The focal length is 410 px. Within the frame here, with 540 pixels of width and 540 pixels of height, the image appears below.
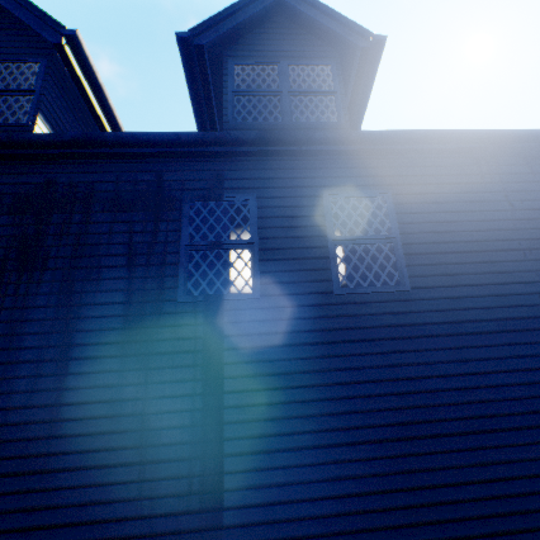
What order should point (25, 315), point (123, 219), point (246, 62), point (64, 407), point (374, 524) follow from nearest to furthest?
point (374, 524) < point (64, 407) < point (25, 315) < point (123, 219) < point (246, 62)

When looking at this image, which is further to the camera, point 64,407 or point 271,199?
point 271,199

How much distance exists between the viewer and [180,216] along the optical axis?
5784 millimetres

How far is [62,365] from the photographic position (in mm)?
5010

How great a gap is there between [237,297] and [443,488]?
3.23 meters

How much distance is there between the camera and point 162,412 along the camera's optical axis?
4.79m

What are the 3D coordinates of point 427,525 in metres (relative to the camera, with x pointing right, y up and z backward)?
(1.71, -2.73, -4.31)

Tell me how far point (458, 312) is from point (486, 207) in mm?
1809

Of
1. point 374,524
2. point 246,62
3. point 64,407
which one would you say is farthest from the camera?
point 246,62

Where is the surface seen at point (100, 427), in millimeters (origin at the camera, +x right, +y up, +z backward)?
(-1845, -1737, -4740)

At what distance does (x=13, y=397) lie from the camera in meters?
4.88

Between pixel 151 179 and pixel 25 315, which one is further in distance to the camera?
pixel 151 179

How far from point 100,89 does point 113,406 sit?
566 cm

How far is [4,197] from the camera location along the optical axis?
5.90 m

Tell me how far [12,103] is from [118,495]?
8116 millimetres

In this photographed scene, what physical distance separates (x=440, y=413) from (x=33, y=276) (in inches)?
209

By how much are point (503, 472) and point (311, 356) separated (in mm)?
2537

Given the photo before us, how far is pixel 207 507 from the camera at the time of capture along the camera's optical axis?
14.5 ft

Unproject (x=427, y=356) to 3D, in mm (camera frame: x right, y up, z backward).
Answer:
(2002, -1091, -4994)

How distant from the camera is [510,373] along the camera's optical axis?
4.90m

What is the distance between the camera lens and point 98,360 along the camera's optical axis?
5024 millimetres

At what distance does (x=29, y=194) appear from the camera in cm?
592

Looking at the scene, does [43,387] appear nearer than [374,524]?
No
